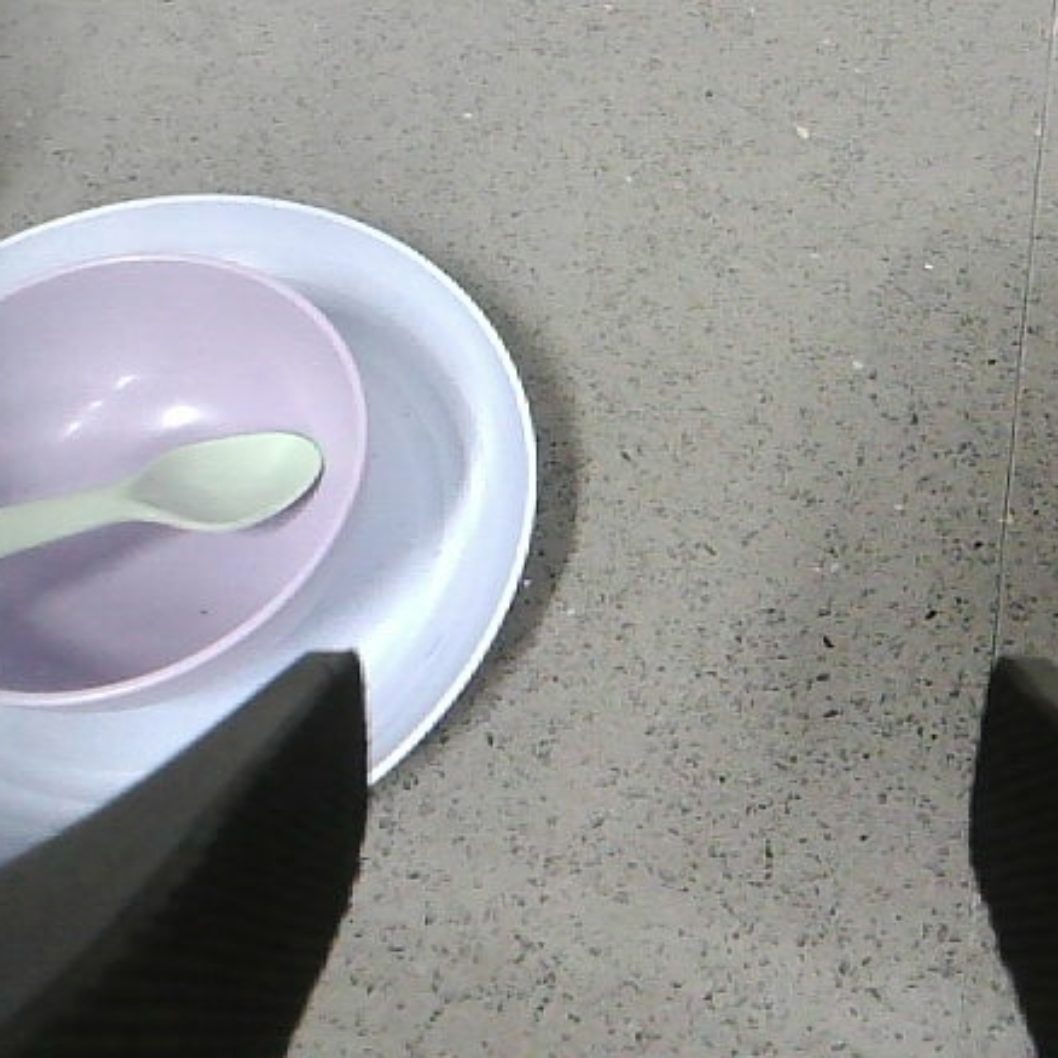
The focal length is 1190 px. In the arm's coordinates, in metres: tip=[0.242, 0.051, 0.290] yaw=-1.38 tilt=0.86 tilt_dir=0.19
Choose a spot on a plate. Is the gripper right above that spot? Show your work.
Plate: pixel (416, 583)
Where the gripper would land: (660, 946)
Offset right in the picture ≈ -0.072 m
Offset up in the picture ≈ 0.096 m
Picture right, in the arm's axes = (cos(yaw), sin(yaw)) = (cos(-1.38), sin(-1.38)) = (0.190, -0.982)
Picture up, in the arm's axes = (-sin(yaw), cos(yaw)) = (0.982, 0.190)
Move = offset right × picture right + offset up × picture up = -0.072 × (0.190, -0.982) + 0.096 × (0.982, 0.190) = (0.081, 0.089) m
Target = tip + move = (0.242, 0.051) + (0.081, 0.089) = (0.323, 0.140) m
Length of the move = √(0.081² + 0.089²) = 0.120 m
Lined up (within 0.02 m)? 0.120 ≥ 0.02, so no
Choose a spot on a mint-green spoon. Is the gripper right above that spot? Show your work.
Mint-green spoon: pixel (211, 486)
Where the gripper would land: (660, 946)
Offset right in the picture ≈ -0.133 m
Offset up in the picture ≈ 0.122 m
Picture right, in the arm's axes = (cos(yaw), sin(yaw)) = (cos(-1.38), sin(-1.38)) = (0.190, -0.982)
Picture up, in the arm's axes = (-sin(yaw), cos(yaw)) = (0.982, 0.190)
Move = offset right × picture right + offset up × picture up = -0.133 × (0.190, -0.982) + 0.122 × (0.982, 0.190) = (0.095, 0.154) m
Target = tip + move = (0.242, 0.051) + (0.095, 0.154) = (0.337, 0.205) m
Length of the move = √(0.095² + 0.154²) = 0.181 m
Lined up (within 0.02 m)? 0.181 ≥ 0.02, so no
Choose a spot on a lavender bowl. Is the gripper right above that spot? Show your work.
Lavender bowl: pixel (114, 361)
Where the gripper would land: (660, 946)
Offset right in the picture ≈ -0.169 m
Offset up in the picture ≈ 0.163 m
Picture right, in the arm's axes = (cos(yaw), sin(yaw)) = (cos(-1.38), sin(-1.38)) = (0.190, -0.982)
Picture up, in the arm's axes = (-sin(yaw), cos(yaw)) = (0.982, 0.190)
Move = offset right × picture right + offset up × picture up = -0.169 × (0.190, -0.982) + 0.163 × (0.982, 0.190) = (0.128, 0.197) m
Target = tip + move = (0.242, 0.051) + (0.128, 0.197) = (0.370, 0.248) m
Length of the move = √(0.128² + 0.197²) = 0.235 m
Lined up (within 0.02 m)? 0.235 ≥ 0.02, so no
